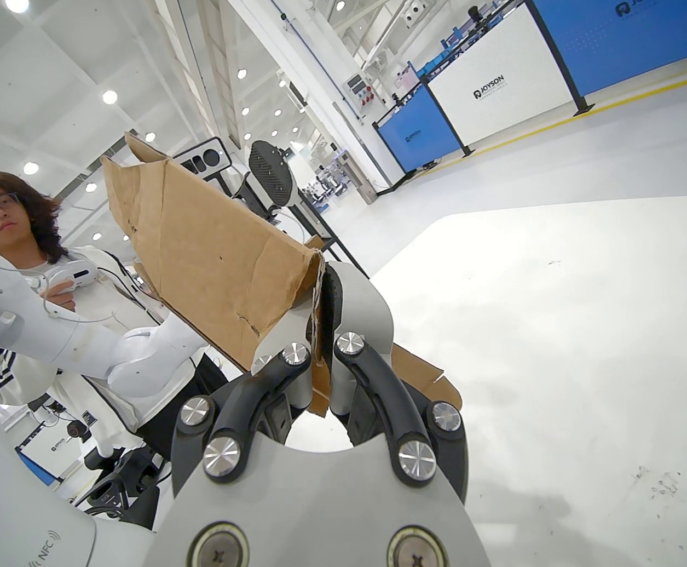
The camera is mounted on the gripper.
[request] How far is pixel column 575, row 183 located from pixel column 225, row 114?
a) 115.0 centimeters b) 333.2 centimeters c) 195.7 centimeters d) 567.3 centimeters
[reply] d) 567.3 centimeters
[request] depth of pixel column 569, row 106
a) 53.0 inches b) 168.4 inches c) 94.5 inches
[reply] c) 94.5 inches
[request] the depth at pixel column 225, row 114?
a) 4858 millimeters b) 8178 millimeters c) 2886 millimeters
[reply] a) 4858 millimeters
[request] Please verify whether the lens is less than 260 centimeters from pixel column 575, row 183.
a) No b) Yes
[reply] b) Yes
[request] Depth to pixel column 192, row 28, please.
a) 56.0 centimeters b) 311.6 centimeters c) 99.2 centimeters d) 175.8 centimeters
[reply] b) 311.6 centimeters
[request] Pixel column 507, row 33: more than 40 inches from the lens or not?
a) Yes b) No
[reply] a) Yes
